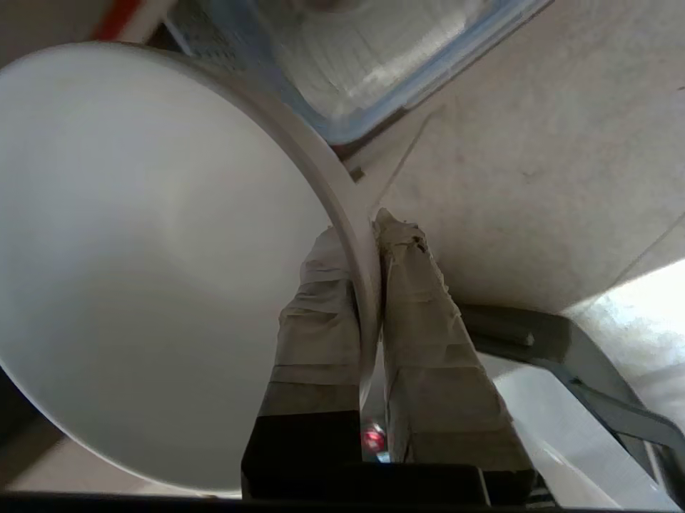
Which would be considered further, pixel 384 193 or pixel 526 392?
pixel 384 193

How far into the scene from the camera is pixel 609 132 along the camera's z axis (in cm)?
55.7

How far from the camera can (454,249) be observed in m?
0.681

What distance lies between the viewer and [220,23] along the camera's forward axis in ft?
1.207

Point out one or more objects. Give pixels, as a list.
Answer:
- dish [135, 263]

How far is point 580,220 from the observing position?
23.82 inches

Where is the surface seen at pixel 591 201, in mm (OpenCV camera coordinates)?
(318, -70, 592)

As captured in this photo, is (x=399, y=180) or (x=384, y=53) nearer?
(x=384, y=53)

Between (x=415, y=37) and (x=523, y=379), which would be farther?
(x=523, y=379)

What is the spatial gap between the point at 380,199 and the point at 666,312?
0.412 metres

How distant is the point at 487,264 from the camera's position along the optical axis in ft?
2.202

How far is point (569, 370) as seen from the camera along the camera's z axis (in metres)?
0.483

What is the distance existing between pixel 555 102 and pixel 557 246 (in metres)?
0.187

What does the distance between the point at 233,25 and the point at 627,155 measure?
477 mm

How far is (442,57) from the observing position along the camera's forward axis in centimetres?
31.7

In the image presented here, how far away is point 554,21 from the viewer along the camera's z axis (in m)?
0.534

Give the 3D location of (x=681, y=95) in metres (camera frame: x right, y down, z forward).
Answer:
(0.379, -0.180, 0.519)

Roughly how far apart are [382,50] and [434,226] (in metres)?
0.376
